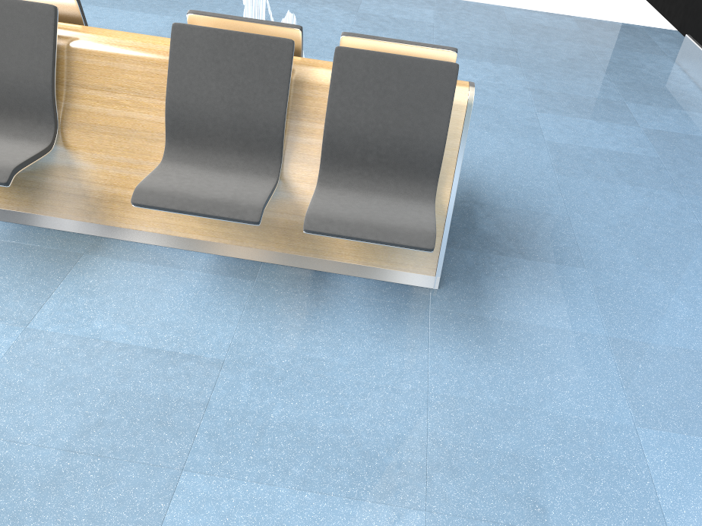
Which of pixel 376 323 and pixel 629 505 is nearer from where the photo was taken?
pixel 629 505

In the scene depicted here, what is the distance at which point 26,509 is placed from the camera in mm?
1846

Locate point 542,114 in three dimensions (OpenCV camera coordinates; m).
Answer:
(1.35, -1.05, 4.79)

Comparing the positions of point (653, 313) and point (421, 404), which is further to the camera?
point (653, 313)

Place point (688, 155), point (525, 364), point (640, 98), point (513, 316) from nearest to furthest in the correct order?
point (525, 364)
point (513, 316)
point (688, 155)
point (640, 98)

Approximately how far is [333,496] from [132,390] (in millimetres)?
772

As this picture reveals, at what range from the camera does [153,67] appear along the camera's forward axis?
276 centimetres

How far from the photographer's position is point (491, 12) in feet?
23.1

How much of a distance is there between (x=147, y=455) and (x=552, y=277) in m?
1.94

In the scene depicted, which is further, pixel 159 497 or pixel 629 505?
pixel 629 505

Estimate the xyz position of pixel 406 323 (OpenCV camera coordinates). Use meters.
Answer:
(0.22, 0.24, 2.70)

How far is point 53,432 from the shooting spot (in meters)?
2.07

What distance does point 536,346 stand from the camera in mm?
2684

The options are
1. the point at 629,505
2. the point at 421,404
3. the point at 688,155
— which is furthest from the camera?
the point at 688,155

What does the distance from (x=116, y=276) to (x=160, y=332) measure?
0.40 meters

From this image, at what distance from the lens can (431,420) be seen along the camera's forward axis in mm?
2293

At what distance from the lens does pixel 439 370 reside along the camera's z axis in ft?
8.22

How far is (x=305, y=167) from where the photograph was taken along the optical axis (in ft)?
9.27

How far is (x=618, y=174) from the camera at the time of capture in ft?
13.4

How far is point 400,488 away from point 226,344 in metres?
0.84

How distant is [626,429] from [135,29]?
15.3ft

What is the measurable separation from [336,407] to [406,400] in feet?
0.83

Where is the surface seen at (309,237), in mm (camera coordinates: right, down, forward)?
(-179, -108, 2901)
